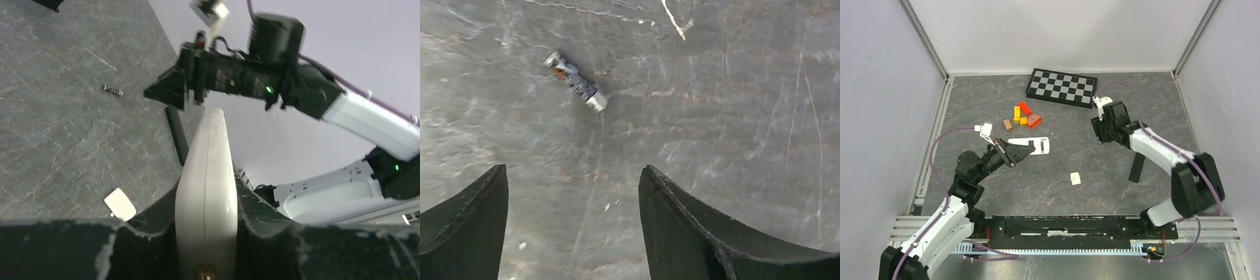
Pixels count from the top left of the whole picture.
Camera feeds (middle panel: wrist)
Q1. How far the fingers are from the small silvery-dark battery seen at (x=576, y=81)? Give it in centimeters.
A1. Around 7.6 centimetres

